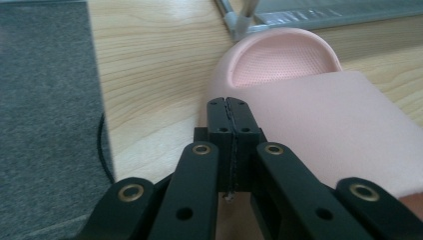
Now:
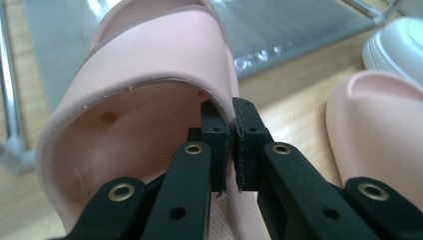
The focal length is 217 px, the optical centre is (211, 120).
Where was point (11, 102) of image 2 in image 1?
out of view
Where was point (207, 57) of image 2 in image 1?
out of view
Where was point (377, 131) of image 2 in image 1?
out of view
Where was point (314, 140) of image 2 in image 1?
out of view
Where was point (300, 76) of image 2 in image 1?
out of view
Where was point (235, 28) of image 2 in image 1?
out of view
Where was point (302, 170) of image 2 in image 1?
on the gripper
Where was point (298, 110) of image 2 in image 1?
out of view
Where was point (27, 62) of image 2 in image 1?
out of view
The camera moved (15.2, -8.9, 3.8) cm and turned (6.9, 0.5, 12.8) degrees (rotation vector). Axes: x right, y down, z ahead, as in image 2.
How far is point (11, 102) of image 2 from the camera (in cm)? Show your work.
Same point in image 1: out of view, so can't triangulate
Depth ≈ 19.1 cm
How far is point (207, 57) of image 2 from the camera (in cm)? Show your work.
Same point in image 1: out of view, so can't triangulate
Depth ≈ 10.5 cm
